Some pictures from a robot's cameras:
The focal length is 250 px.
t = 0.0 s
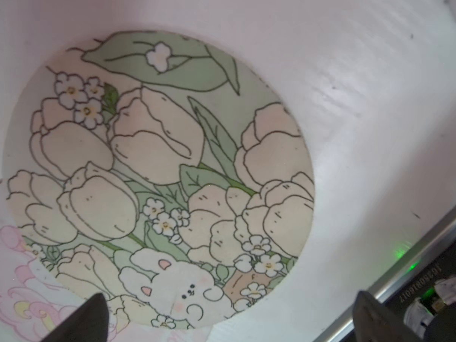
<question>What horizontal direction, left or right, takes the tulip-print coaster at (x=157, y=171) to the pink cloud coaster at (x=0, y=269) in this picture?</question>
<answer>left</answer>
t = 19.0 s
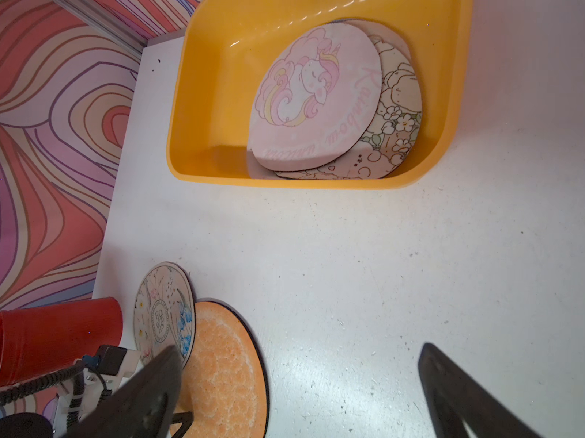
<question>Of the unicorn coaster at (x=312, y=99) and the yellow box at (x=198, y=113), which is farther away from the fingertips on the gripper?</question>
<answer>yellow box</answer>
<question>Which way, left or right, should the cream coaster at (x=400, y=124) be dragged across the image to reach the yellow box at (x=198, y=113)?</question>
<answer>left</answer>
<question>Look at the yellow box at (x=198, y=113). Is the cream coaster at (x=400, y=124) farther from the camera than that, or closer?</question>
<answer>closer</answer>
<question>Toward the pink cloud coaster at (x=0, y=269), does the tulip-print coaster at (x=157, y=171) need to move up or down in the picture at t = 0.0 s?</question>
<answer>down</answer>
